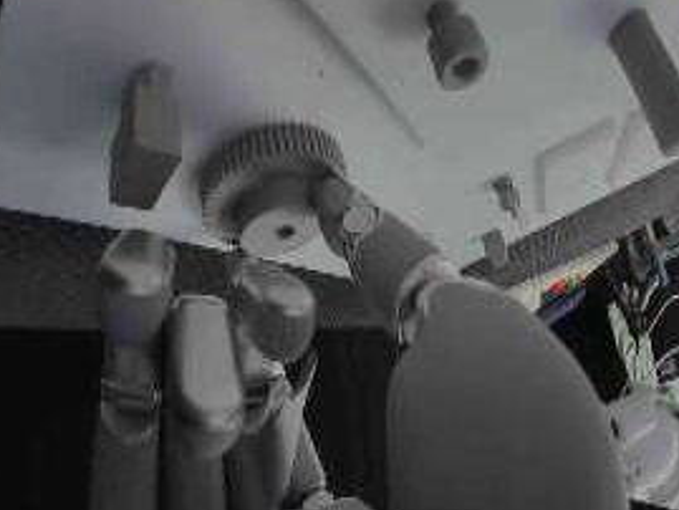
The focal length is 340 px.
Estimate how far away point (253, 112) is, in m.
0.10
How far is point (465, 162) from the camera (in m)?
0.16
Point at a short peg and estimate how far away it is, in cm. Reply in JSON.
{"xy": [455, 39], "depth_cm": 6.2}
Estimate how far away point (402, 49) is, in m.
0.08
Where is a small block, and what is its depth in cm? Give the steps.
Location: (145, 130)
Endpoints: (145, 64), (145, 210)
Size in pixels = 210 − 64 = 146 px
Physical size ≈ 3.1 cm
Distance from the camera = focal length × physical size / size in pixels = 340 × 3.1 / 146 = 7.2 cm
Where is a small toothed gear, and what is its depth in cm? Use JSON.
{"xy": [273, 180], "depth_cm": 11.6}
